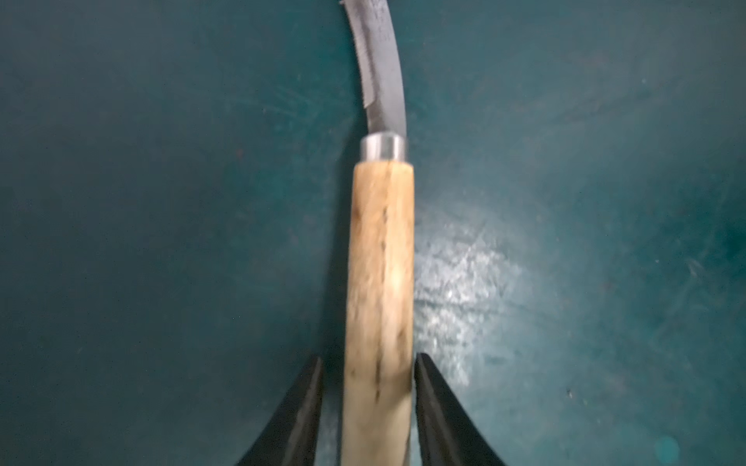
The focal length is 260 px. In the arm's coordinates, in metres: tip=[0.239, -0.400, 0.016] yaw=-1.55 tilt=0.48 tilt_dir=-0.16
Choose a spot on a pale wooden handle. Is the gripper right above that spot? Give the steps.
Pale wooden handle: pixel (377, 406)
Spot straight below the gripper: (370, 374)
Gap right in the image ≈ 0.000 m
Gap up in the image ≈ -0.001 m
Image right, in the arm's axes = (cos(yaw), sin(yaw)) = (cos(-1.55), sin(-1.55)) = (0.021, -1.000)
Image up, in the arm's axes = (-sin(yaw), cos(yaw)) = (1.000, 0.021)
Move = gap right × image right + gap up × image up = 0.000 × (0.021, -1.000) + (-0.001) × (1.000, 0.021) = (-0.001, 0.000) m
New position = tip + move = (0.239, -0.400) + (-0.001, 0.000) = (0.238, -0.400) m
Length of the move = √((-0.001)² + 0.000²) = 0.001 m
Lined up (within 0.02 m)? 0.001 < 0.02, so yes
